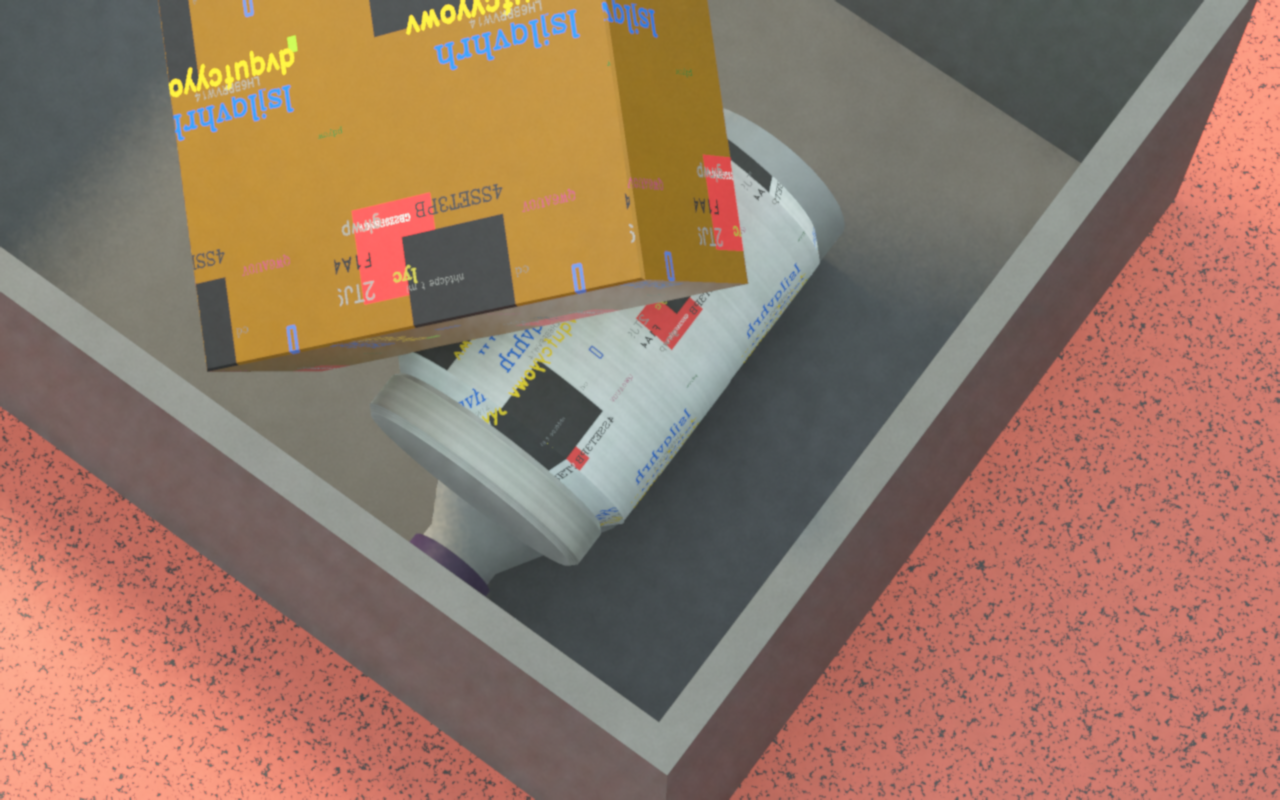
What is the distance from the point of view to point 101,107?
111.9cm

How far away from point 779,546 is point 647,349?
0.155 meters

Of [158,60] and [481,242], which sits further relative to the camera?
[158,60]

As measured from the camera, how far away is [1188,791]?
1.044 meters

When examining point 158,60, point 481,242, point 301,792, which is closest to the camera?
point 481,242

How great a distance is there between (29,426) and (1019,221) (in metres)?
0.343

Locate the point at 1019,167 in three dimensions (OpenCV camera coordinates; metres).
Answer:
(0.131, -0.080, 1.113)

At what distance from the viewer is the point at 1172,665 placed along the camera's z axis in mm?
1058

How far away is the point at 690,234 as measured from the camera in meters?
0.865

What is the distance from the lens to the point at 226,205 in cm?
91.3

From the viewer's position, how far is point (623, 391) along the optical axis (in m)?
0.932

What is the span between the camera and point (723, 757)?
3.146 ft

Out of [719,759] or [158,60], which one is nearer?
[719,759]

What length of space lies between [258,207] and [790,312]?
247 millimetres

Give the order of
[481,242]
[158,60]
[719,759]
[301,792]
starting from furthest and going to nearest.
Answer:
1. [158,60]
2. [301,792]
3. [719,759]
4. [481,242]

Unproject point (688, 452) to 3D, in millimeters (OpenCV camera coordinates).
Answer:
(16, 18, 1078)

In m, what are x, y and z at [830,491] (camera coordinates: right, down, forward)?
(0.063, 0.030, 1.074)

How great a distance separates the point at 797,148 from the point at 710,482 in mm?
125

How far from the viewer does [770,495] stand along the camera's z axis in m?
1.074

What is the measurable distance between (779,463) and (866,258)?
0.080m

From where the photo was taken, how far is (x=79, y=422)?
3.319ft

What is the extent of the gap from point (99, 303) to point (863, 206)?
263 mm
